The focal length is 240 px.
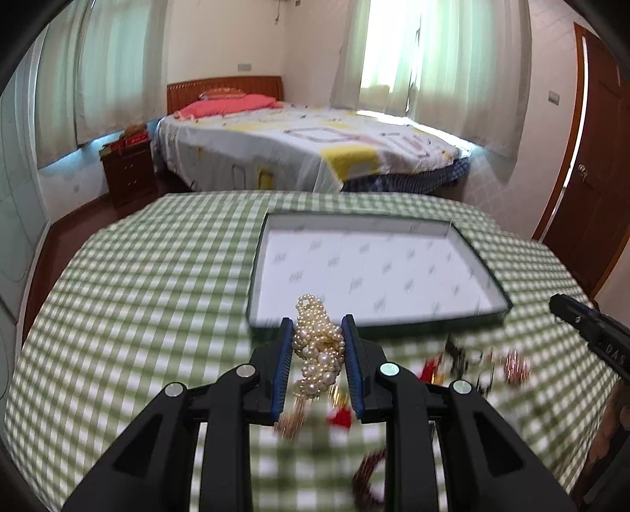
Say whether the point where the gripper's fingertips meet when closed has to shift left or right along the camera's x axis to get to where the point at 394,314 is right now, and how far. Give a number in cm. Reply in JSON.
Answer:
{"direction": "right", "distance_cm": 8.9}

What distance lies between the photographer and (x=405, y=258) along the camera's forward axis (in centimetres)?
35.0

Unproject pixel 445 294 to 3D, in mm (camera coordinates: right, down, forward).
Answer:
(174, 40, 296)

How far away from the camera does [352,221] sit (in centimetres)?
38.1

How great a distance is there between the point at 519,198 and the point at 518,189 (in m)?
0.067

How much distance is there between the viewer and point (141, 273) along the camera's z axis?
0.936 ft

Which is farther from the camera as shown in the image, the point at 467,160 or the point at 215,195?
the point at 467,160

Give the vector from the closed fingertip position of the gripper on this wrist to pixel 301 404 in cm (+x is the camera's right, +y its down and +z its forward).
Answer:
(-1.4, 8.6, 5.4)

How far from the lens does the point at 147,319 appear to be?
0.751ft

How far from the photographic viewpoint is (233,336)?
0.758 ft

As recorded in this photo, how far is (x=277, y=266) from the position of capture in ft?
1.037

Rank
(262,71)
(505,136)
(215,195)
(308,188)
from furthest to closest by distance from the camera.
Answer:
(262,71) > (505,136) > (308,188) > (215,195)

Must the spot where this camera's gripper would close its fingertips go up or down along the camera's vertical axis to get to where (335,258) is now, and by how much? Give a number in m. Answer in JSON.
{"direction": "up", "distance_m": 0.044}

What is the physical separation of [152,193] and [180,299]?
196.5 cm

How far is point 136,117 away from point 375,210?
2.241 m

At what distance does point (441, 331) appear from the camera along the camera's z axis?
9.60 inches

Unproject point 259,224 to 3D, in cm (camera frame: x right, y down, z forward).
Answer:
(-9.9, -6.8, 39.6)

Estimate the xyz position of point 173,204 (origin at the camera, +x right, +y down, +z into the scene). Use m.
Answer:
(-0.333, -0.138, 0.474)

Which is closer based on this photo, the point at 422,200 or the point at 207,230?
the point at 207,230

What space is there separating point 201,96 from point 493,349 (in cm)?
253.0

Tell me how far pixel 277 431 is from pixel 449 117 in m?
1.847

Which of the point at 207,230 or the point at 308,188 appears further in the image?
the point at 308,188

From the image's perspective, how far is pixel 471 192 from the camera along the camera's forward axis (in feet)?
4.855

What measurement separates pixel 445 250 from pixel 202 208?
46.1 centimetres

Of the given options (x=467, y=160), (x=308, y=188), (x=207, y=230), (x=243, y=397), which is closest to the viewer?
(x=243, y=397)

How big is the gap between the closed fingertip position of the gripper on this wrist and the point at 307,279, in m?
0.172

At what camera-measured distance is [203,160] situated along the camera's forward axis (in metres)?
1.010
